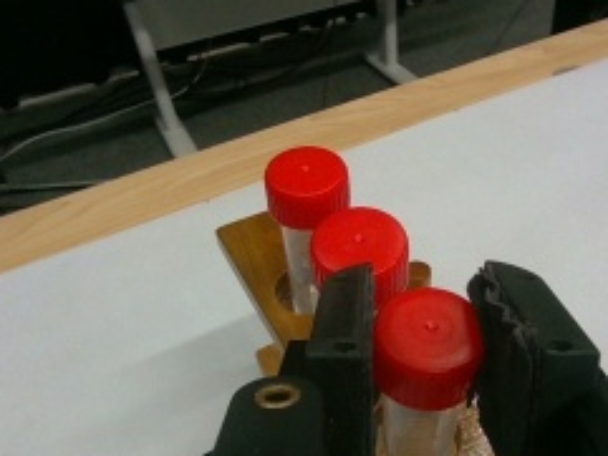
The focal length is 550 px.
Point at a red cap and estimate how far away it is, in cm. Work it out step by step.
Location: (430, 343)
Endpoints: (428, 288), (428, 409)
Size in pixels = 409 - 288 = 121 px
True size ≈ 2.0 cm
Distance from the camera = focal length · true size / size in pixels = 550 · 2.0 / 121 = 9.1 cm
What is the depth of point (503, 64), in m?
0.517
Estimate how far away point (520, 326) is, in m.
0.079
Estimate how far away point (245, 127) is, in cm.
164.4
